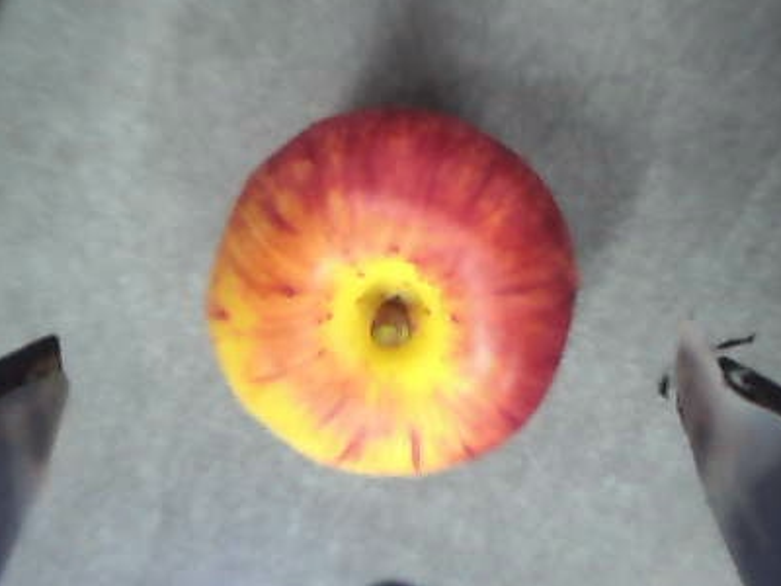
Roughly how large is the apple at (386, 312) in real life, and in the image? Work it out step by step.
True span: about 6.8 cm
Edges: (345, 470), (440, 113)
Span in the image = sqrt((440 - 345)^2 + (470 - 113)^2) = 369 px
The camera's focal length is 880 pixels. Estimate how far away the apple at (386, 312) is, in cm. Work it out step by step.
Depth = focal length * true span / span in the image = 880 * 6.8 / 369 = 16.2 cm
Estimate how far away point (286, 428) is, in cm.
16.2
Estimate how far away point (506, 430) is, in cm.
16.0
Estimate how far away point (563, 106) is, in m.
0.213
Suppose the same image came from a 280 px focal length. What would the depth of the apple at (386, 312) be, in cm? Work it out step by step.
Depth = focal length * true span / span in the image = 280 * 6.8 / 369 = 5.2 cm
